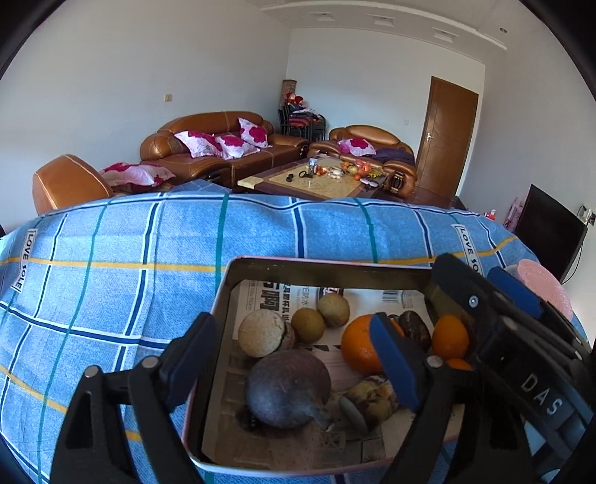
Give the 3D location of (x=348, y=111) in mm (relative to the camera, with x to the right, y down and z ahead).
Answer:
(1000, -2500, 3313)

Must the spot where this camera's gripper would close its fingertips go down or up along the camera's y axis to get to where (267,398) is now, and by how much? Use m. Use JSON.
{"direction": "down", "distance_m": 0.037}

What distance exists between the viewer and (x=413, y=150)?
10.550 ft

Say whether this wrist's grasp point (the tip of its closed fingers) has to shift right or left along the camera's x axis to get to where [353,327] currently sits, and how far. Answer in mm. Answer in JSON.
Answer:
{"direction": "right", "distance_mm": 44}

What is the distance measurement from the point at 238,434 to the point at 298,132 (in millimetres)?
3873

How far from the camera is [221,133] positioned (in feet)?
7.66

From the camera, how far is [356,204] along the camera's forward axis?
25.9cm

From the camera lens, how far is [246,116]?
8.825 ft

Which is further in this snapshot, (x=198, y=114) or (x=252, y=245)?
(x=198, y=114)

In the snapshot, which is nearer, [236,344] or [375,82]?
[236,344]

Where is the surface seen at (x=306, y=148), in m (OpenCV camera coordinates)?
(0.221, -1.567, 3.115)

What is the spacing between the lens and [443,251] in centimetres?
23.8

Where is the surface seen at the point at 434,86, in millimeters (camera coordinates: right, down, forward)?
(2402, -2823, 2456)

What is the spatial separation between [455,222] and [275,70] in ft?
13.98

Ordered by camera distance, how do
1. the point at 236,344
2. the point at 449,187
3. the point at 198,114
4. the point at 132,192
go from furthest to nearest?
the point at 449,187 → the point at 198,114 → the point at 132,192 → the point at 236,344

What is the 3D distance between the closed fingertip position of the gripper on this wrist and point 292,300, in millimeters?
68

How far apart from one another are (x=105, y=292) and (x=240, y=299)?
5.75 inches

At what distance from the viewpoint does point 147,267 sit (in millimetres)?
194

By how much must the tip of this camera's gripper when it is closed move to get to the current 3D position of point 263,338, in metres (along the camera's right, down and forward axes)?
(-0.017, 0.018, 0.005)

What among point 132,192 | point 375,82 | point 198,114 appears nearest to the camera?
point 132,192

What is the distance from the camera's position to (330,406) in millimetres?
129

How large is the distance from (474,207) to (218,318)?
380.9 centimetres

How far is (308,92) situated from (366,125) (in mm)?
1257

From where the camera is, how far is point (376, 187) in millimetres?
1581

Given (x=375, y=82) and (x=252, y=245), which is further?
(x=375, y=82)

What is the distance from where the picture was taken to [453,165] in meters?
3.02

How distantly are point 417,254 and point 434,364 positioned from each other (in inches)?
7.71
